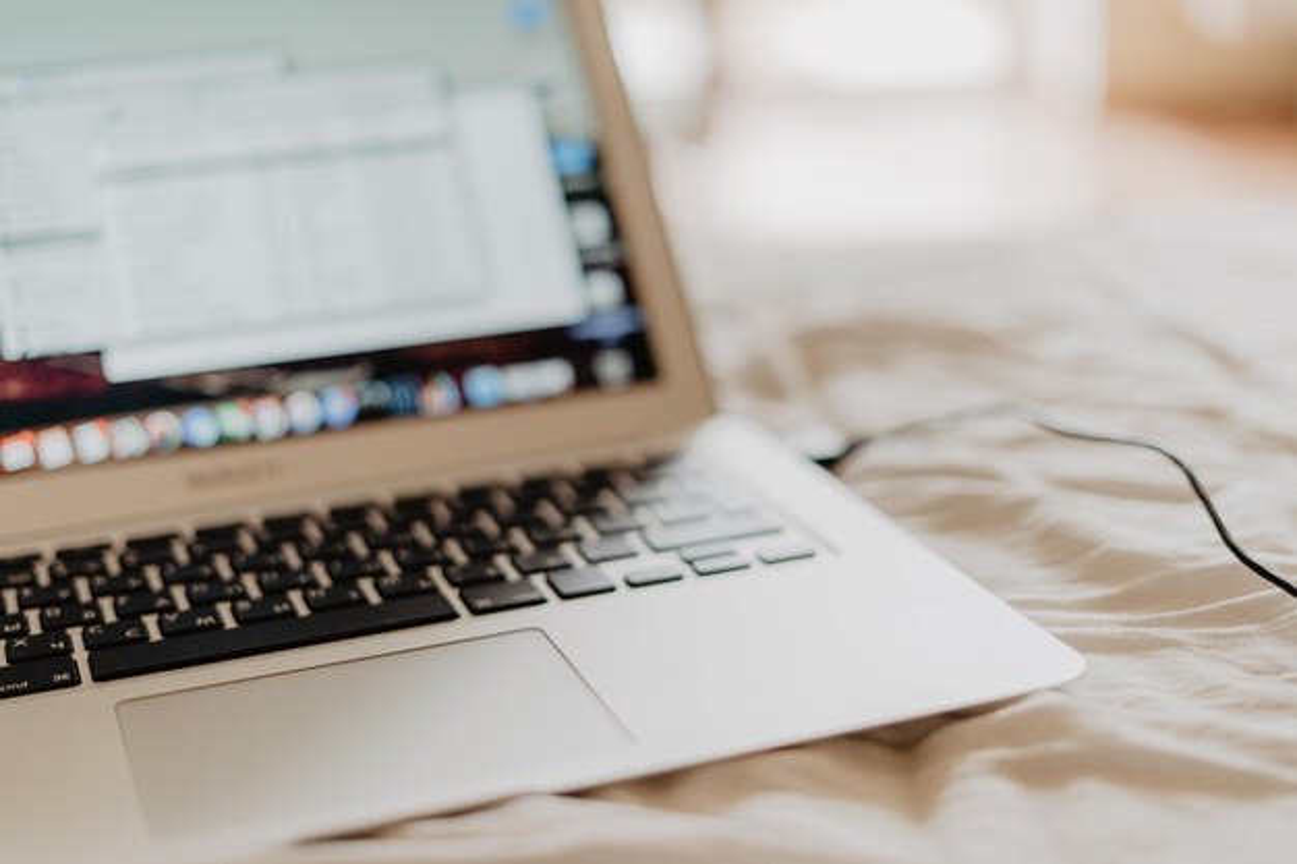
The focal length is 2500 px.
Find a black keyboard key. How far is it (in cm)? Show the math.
Pixel: (268, 637)
Endpoints: (90, 666), (450, 608)
Size in pixels = √((450 − 90)² + (666 − 608)²) = 365 px
True size ≈ 8.7 cm
Depth = focal length × true size / size in pixels = 2500 × 8.7 / 365 = 59.6 cm
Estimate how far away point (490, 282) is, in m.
0.76
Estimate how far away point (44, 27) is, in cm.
72.1
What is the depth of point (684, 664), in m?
0.58
